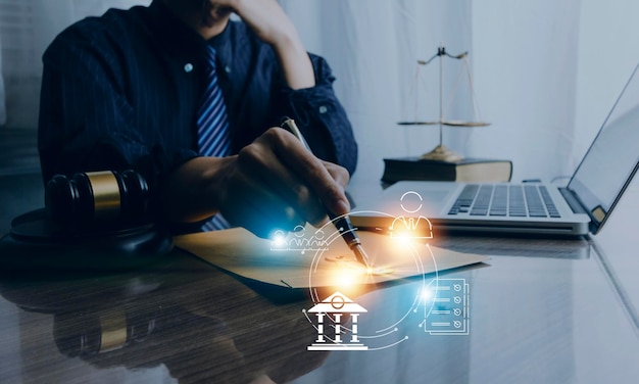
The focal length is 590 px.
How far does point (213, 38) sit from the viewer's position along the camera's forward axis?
837 millimetres

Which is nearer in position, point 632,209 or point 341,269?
point 341,269

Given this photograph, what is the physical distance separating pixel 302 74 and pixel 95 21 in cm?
30

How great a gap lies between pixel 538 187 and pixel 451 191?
14 cm

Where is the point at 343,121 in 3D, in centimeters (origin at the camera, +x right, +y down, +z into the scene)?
(4, -11, 93)

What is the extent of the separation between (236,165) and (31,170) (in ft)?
1.79

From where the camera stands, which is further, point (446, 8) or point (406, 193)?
point (446, 8)

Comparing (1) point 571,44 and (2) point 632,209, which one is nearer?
(2) point 632,209

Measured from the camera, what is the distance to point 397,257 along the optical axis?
0.41 metres

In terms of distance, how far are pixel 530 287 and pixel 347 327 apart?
0.13 meters

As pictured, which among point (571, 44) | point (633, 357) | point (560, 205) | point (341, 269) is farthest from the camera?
point (571, 44)

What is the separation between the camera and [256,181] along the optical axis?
0.44 metres

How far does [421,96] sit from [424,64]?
0.21 ft

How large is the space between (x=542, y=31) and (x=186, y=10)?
2.07 feet

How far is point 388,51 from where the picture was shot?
1.15m

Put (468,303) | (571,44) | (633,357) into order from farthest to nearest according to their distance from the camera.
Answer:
(571,44) > (468,303) > (633,357)

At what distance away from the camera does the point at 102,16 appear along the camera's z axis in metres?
0.84

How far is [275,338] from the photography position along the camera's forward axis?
0.28m

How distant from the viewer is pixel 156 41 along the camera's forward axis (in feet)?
2.69

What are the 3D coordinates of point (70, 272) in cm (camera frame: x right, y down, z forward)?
(-17, 6, 41)

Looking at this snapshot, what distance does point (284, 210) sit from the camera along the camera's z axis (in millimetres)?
426

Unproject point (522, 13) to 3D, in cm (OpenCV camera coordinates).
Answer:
(36, -32, 105)

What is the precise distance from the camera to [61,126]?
67 centimetres
